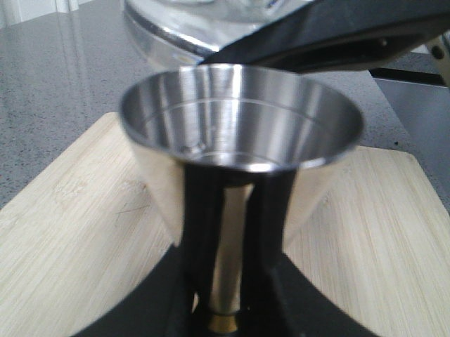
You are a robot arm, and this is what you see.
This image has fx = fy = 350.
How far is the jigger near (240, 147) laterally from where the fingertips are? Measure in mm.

Right 4mm.

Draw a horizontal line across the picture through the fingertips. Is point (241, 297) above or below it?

Below.

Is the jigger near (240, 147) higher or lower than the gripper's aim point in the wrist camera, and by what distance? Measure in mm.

Up 42mm.

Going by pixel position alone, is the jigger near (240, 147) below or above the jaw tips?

Above.

